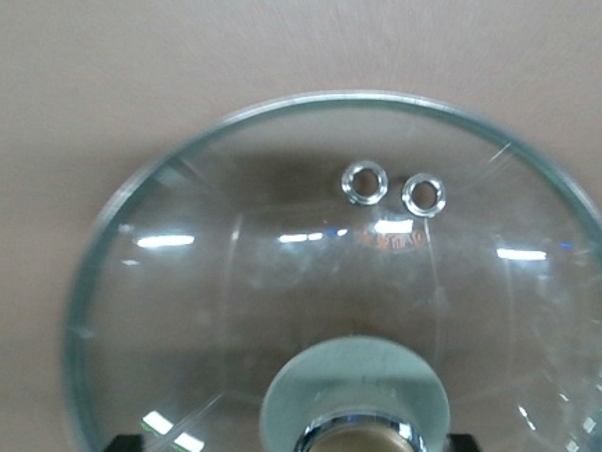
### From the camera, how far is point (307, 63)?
Around 0.200 meters

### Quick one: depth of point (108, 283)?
Around 0.226 meters

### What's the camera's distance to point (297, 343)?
Around 0.227 meters

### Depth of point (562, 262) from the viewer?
Around 0.218 meters

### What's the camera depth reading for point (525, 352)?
Around 0.228 meters

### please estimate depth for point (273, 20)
Around 0.197 meters

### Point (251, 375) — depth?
Around 0.232 meters

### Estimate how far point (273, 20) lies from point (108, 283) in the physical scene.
Around 0.124 meters

